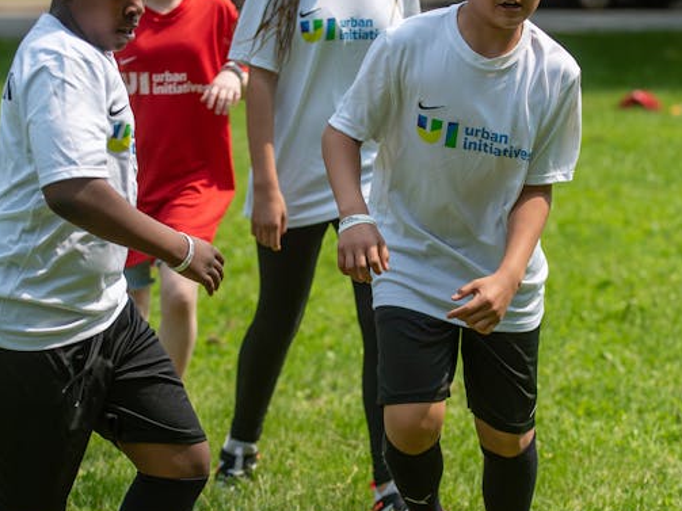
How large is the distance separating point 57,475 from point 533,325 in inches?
53.0

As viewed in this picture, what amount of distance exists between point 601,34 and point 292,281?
19781 mm

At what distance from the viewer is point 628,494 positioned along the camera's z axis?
6226mm

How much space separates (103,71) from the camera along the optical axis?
427 centimetres

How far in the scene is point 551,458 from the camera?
21.8 feet

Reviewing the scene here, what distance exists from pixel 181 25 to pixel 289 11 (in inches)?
24.9

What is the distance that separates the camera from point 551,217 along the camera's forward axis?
11662 millimetres

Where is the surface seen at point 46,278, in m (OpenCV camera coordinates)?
(-0.68, 0.05, 4.33)

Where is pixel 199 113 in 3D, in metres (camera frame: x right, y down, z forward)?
(-0.48, -0.49, 6.39)

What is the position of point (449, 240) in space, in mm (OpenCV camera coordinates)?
(289, -40, 4947)

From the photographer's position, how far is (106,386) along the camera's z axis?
4.43 m

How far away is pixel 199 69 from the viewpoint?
6366 mm

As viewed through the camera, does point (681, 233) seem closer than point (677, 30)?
Yes

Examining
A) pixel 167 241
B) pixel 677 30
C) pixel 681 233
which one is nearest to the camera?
pixel 167 241

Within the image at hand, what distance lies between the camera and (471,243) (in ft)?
16.2

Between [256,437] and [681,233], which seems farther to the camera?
[681,233]

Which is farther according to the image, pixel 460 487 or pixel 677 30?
pixel 677 30

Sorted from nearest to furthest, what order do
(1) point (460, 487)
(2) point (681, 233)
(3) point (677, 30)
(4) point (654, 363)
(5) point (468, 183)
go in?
1. (5) point (468, 183)
2. (1) point (460, 487)
3. (4) point (654, 363)
4. (2) point (681, 233)
5. (3) point (677, 30)

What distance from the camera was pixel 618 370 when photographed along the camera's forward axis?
26.0 ft

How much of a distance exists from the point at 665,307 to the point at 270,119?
3787 millimetres

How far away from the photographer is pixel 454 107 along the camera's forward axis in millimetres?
4832

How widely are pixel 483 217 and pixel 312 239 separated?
4.40 ft

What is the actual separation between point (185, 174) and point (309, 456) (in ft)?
3.79
